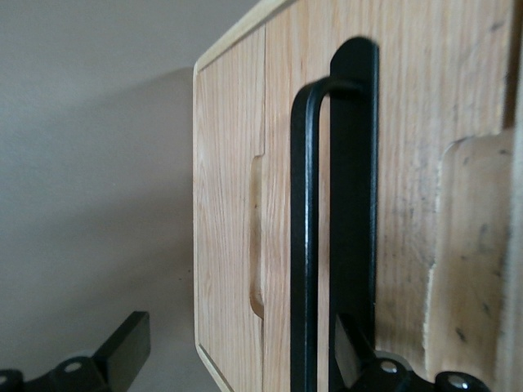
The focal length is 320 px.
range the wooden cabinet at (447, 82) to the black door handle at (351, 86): 4 cm
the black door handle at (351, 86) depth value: 15 cm
